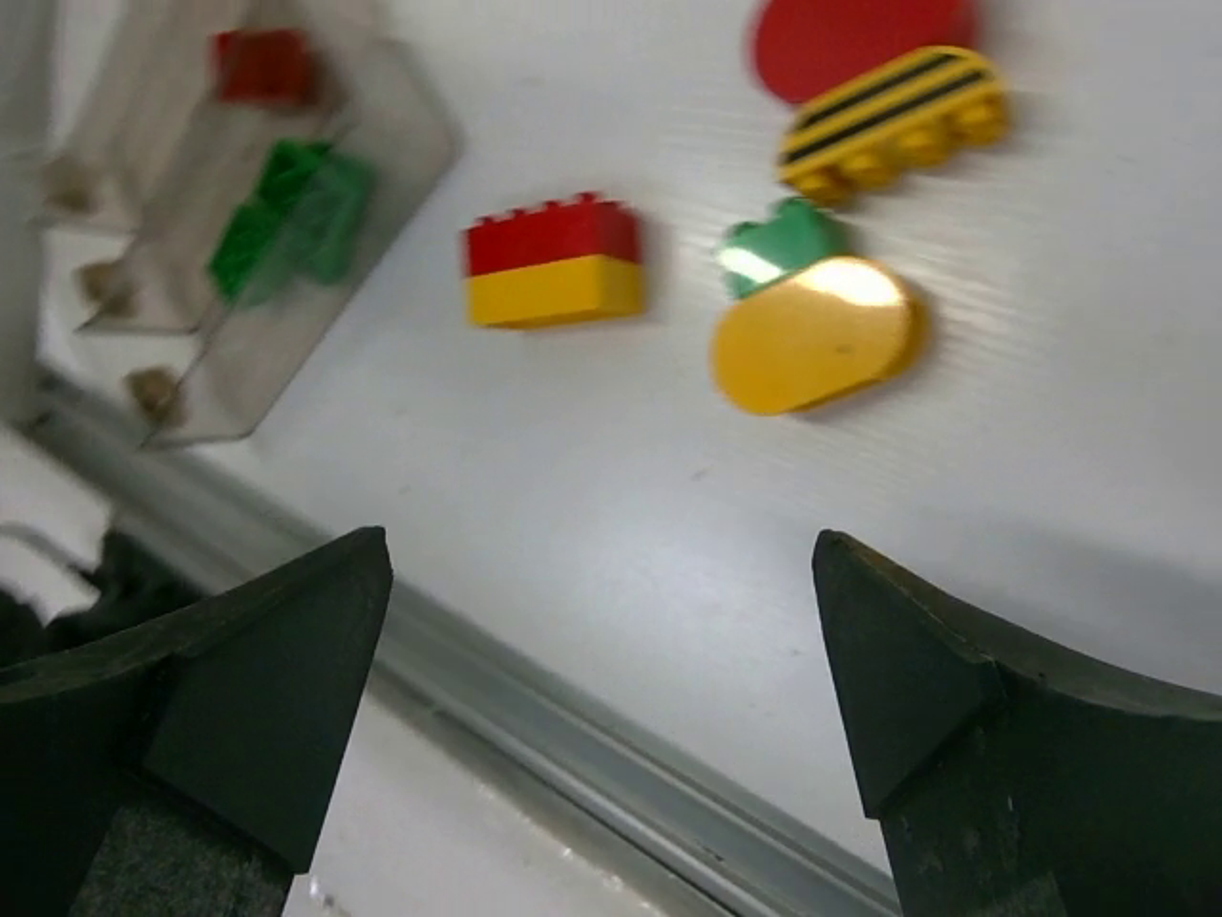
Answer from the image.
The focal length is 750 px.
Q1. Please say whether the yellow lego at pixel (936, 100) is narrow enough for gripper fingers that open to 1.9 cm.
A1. No

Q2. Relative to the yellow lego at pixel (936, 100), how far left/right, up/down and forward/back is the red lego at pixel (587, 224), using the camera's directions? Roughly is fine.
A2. Left 10 cm, down 2 cm, forward 6 cm

